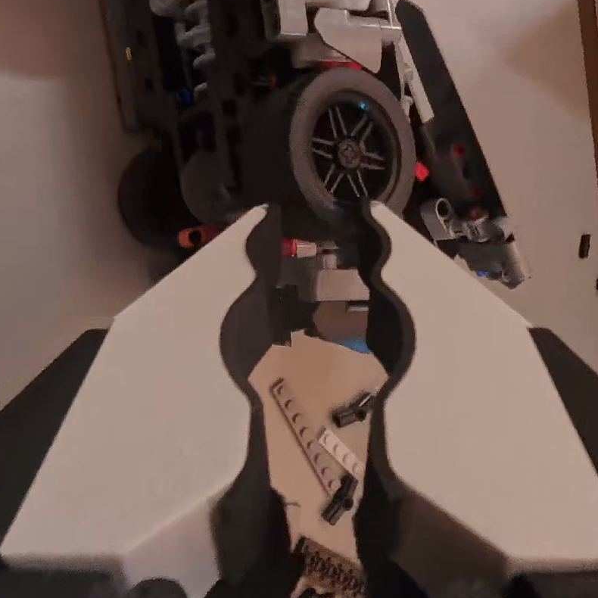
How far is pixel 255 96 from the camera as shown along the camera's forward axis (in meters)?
0.165

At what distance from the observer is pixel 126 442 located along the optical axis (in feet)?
0.253

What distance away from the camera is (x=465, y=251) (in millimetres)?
202

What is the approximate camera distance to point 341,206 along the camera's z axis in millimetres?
150

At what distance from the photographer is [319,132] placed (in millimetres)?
152

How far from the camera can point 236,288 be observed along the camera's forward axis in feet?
0.335

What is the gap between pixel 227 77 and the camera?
171mm

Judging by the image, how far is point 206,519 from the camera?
6.9 centimetres

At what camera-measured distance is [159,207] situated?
0.237m

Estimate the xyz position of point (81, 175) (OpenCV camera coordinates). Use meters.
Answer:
(-0.084, -0.049, 0.236)
